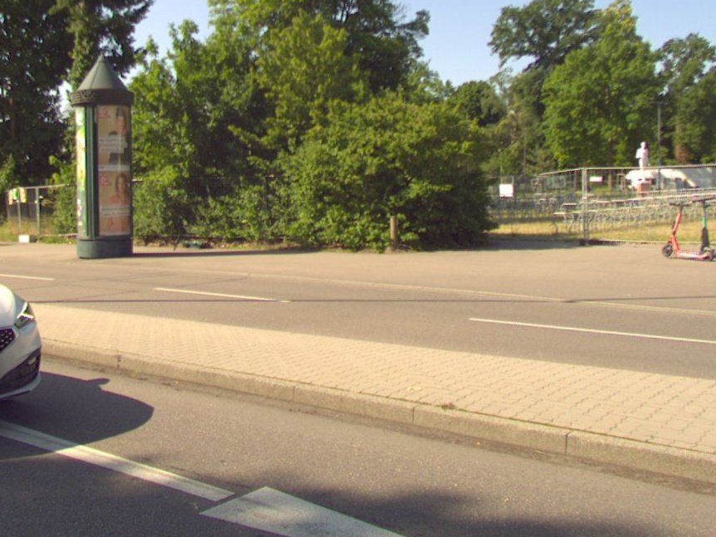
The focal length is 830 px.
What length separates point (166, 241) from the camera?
25818 mm

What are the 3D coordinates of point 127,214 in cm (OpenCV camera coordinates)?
(-618, -138, 2161)

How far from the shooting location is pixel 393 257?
68.3ft

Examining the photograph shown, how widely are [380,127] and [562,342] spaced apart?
13938 mm

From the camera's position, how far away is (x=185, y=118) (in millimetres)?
25053

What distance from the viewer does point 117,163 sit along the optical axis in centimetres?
2112

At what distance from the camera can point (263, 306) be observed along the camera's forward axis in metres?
12.4

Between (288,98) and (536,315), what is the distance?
1319cm

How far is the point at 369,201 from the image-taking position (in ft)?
72.7

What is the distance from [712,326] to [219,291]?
7.56 meters

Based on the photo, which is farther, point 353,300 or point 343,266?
point 343,266

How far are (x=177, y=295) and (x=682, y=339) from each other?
297 inches

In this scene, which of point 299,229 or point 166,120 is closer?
point 299,229

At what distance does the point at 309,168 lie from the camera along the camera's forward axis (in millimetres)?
23045

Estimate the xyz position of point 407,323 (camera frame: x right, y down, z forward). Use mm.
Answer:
(602, 662, 10891)

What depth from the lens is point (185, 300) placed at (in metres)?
13.2

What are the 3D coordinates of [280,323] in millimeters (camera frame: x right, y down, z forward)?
(-1012, 685, 10699)

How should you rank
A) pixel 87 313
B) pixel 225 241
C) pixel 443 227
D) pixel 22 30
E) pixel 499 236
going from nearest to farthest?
pixel 87 313 < pixel 443 227 < pixel 225 241 < pixel 499 236 < pixel 22 30

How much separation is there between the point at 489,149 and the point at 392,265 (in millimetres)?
5855

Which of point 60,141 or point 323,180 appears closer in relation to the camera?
point 323,180

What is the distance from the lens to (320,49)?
78.3ft

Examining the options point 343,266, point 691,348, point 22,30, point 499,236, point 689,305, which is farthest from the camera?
point 22,30

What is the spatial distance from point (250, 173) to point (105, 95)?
5.20m
